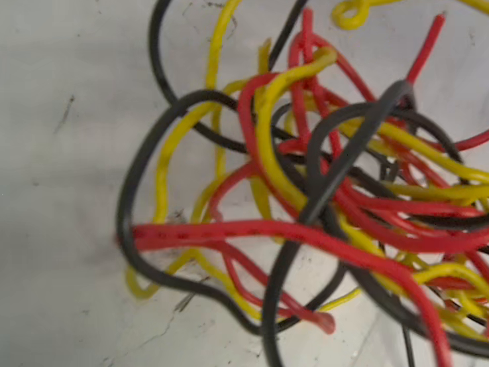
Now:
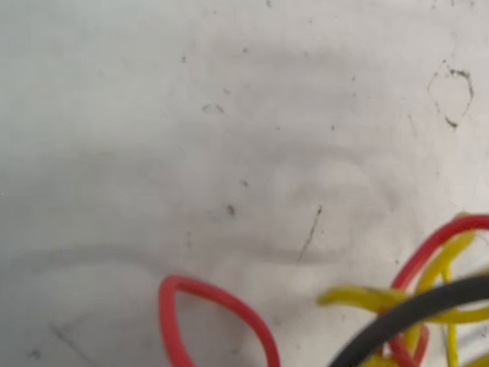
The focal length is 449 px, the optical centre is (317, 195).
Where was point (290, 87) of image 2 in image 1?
[27, 0]
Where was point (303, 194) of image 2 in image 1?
[51, 84]
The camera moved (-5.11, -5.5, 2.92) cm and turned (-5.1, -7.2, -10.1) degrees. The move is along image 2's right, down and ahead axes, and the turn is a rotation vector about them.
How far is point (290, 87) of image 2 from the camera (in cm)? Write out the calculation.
Match in image 1: (27, 0)
Lens distortion: small, but non-square pixels can throw off triangulation
Estimated depth ≈ 10.7 cm
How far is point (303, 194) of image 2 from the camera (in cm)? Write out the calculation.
Match in image 1: (51, 84)
Lens distortion: small, but non-square pixels can throw off triangulation
Estimated depth ≈ 10.9 cm
